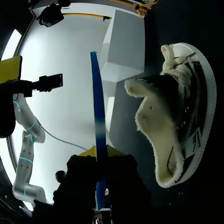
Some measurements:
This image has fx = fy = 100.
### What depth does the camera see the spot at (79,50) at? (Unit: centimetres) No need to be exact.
133 cm

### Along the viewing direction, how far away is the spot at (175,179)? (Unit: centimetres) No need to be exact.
11 cm

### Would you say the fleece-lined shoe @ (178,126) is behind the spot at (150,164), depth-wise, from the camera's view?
no

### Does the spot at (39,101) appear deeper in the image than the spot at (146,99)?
yes

